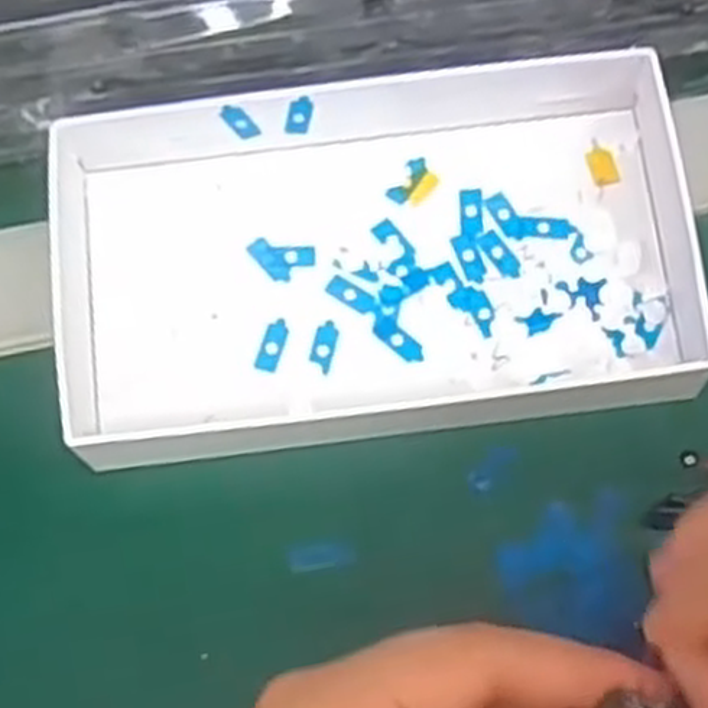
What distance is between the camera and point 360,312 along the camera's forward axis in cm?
33.4

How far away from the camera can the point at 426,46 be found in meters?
0.353

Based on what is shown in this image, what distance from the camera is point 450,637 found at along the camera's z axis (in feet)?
0.740

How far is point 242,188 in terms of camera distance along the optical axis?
1.151 feet

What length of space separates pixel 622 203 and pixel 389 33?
0.277 ft

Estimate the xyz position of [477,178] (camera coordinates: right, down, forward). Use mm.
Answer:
(38, -52, 347)

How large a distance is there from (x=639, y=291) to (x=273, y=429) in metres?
0.114

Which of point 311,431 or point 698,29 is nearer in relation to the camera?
point 311,431

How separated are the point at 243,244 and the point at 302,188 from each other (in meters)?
0.025

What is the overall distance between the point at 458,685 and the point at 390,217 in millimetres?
163

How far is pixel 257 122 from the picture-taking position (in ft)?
1.130

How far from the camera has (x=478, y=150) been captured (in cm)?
34.9

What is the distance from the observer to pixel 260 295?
339mm

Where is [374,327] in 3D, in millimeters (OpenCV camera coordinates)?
(7, -7, 332)

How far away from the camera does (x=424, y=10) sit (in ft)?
1.120

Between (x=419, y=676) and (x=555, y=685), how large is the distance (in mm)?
29

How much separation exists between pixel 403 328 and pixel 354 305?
16mm

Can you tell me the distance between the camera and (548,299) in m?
0.330

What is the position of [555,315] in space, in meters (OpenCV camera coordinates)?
(0.059, -0.011, 0.328)
